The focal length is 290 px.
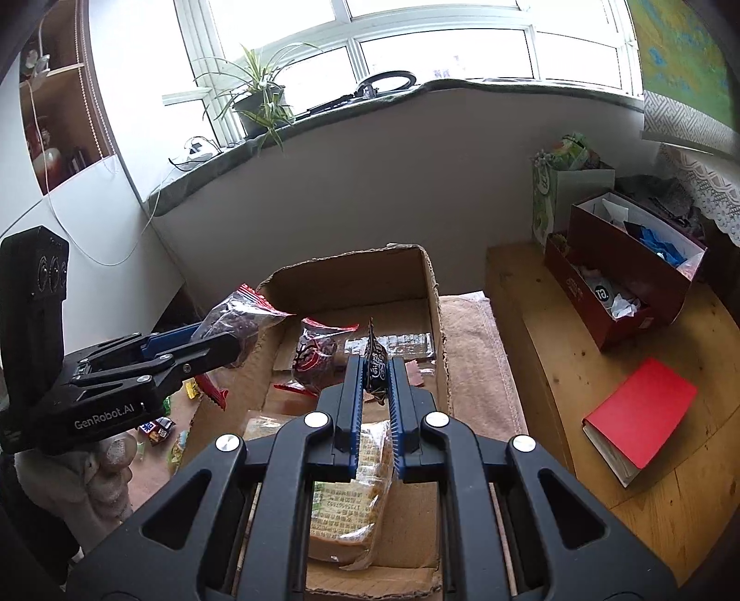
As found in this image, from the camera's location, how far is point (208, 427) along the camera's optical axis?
169 millimetres

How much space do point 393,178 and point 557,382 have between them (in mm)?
551

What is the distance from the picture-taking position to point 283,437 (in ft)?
0.22

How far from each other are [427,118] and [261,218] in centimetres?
47.7

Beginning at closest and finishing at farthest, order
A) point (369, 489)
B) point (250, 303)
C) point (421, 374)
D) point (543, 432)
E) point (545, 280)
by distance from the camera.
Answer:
point (369, 489) → point (250, 303) → point (421, 374) → point (543, 432) → point (545, 280)

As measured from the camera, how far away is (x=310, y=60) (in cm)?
99.7

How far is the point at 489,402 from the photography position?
18.6 cm

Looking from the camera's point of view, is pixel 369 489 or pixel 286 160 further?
pixel 286 160

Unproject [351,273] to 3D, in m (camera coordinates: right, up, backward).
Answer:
(-0.020, 0.019, -0.281)

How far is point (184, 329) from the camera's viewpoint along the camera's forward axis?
0.17m

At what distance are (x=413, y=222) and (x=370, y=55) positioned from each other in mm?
976

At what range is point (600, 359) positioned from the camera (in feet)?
1.29

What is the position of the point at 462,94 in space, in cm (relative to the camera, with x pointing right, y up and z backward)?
(19.9, 43.4, -49.1)

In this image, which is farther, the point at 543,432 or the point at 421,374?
the point at 543,432

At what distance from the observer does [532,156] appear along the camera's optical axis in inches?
22.23

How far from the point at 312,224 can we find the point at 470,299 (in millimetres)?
530

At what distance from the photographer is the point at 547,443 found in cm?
37.9

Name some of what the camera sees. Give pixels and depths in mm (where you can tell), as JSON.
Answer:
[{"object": "cardboard box", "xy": [429, 287]}, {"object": "small dark wrapper", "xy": [374, 364], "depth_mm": 123}]
